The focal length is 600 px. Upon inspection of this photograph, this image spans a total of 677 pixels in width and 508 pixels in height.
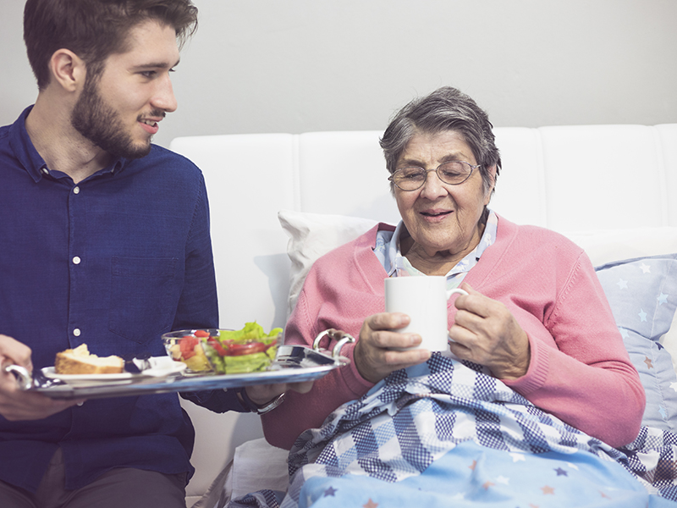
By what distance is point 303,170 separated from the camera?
1.78 m

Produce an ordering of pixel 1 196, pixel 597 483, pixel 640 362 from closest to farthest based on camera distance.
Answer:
pixel 597 483 < pixel 1 196 < pixel 640 362

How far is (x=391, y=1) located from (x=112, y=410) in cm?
161

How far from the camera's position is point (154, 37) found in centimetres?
122

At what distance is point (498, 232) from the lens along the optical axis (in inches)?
55.8

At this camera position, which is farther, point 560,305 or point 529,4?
point 529,4

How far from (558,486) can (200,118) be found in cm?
163

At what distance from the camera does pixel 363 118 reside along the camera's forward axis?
2111mm

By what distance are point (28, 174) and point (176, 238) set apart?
33 centimetres

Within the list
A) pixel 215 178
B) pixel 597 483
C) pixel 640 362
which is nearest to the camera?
pixel 597 483

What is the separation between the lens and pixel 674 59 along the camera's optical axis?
2.14 metres

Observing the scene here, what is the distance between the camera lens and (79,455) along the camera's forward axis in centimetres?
117

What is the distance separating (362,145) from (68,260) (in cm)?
91

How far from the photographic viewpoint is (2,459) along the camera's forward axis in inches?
44.4

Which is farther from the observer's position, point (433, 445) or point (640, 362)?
point (640, 362)

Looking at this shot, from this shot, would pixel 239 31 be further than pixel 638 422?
Yes

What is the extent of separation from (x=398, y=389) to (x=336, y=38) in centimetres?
140

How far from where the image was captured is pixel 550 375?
3.59ft

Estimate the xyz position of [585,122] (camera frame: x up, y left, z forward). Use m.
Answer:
(0.47, -0.88, 2.14)

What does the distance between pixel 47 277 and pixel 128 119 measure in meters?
0.36

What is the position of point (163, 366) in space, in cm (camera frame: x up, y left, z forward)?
(-18, 29, 97)

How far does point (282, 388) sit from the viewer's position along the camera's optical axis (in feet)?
3.78

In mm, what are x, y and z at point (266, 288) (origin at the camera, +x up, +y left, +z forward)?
(-99, 210, 1721)
